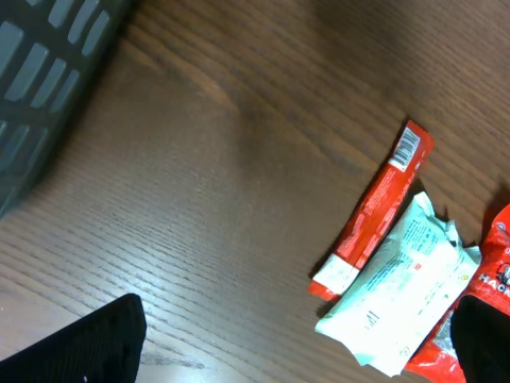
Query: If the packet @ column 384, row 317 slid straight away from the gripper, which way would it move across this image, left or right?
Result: right
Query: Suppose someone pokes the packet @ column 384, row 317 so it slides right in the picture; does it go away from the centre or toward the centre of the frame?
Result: away from the centre
